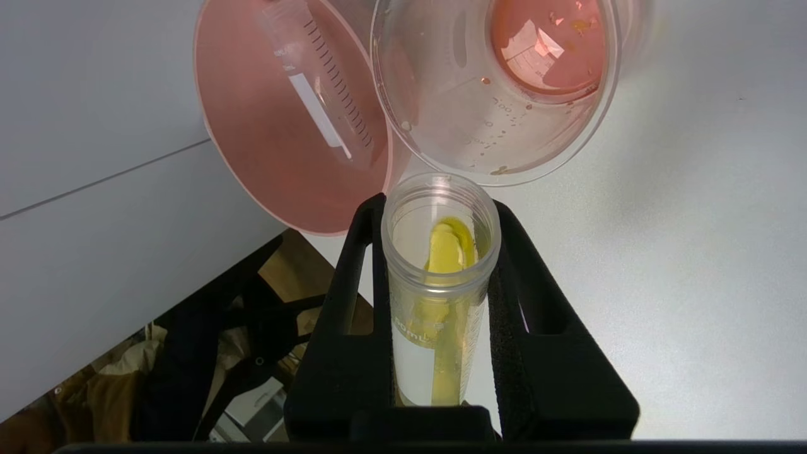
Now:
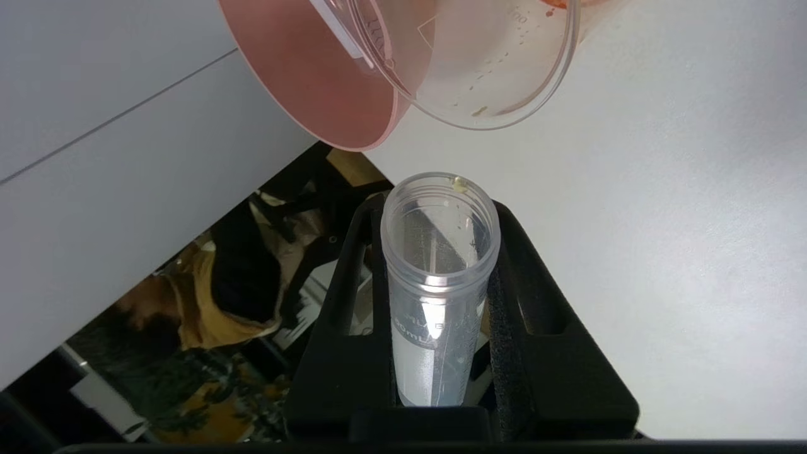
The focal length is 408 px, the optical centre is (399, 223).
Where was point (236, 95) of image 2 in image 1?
[183, 193]
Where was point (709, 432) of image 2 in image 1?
out of view
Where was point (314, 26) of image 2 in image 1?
[292, 118]
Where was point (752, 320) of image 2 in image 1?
[731, 399]
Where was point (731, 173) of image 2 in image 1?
[693, 248]
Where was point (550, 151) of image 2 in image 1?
hidden
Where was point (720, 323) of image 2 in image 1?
[701, 407]
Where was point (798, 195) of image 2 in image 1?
[753, 266]
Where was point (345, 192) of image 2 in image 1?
[275, 309]
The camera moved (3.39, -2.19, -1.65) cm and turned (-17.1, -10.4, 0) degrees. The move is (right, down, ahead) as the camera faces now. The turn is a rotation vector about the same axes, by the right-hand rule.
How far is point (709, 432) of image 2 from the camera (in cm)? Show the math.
In image 1: out of view, so can't triangulate
Estimated depth ≈ 34.6 cm
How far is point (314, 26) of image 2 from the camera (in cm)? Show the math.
In image 1: (292, 118)
Lens distortion: small
Corrected for the turn = (292, 118) rotated by (17.1, 10.4, 0) degrees = (360, -21)
Parallax in y = -21 - 26 = -47 px
Pixels from centre = -21 - 223 = -244 px
Depth = (focal length × move down - pixels from centre × move ahead) / parallax = (408 × (-2.19) - (-244) × (-1.65)) / (-47) = (-893.52 - 402.6) / (-47) = -1296.12 / (-47) = 27.6 cm
